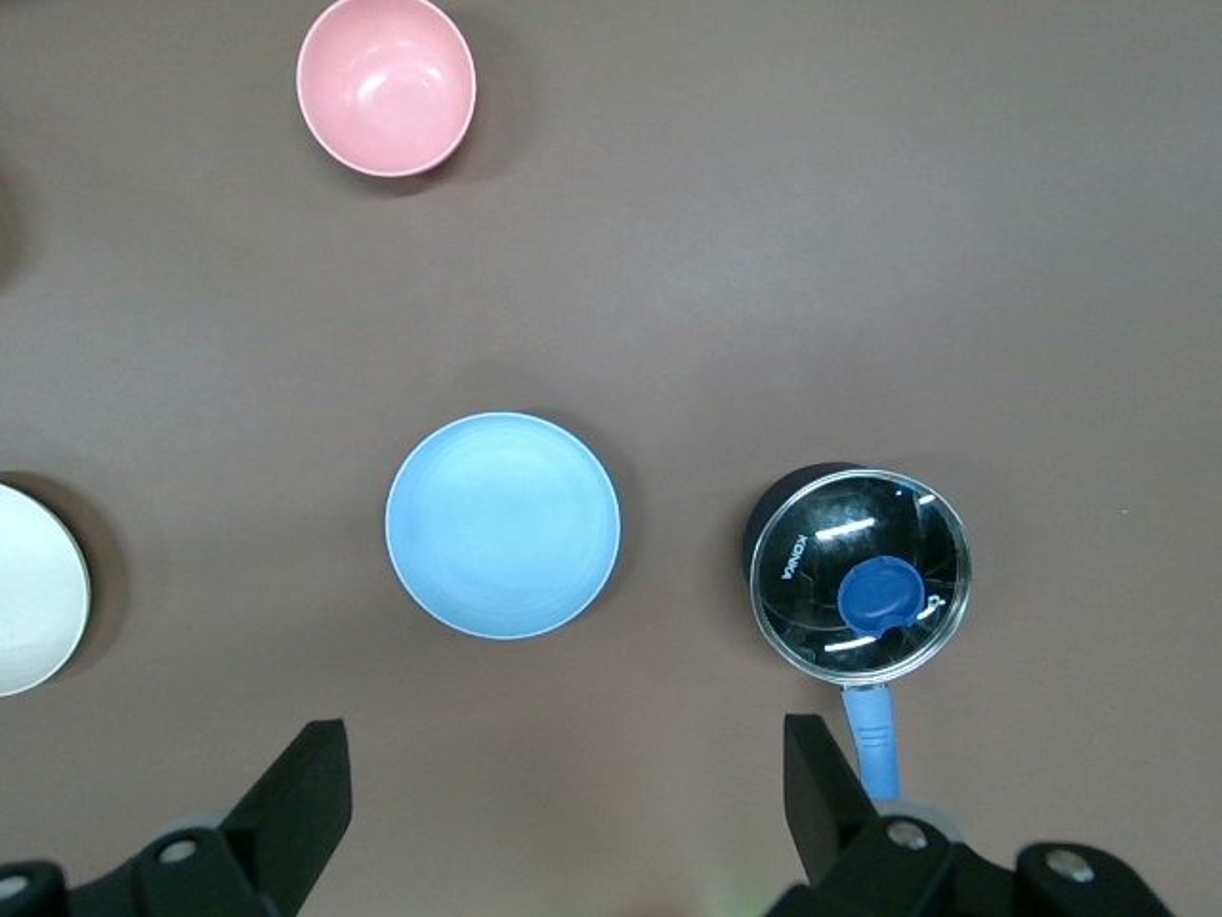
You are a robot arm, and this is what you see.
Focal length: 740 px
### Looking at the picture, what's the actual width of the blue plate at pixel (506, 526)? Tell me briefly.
Around 199 millimetres, I'd say.

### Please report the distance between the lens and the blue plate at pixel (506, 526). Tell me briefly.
It's 650 millimetres away.

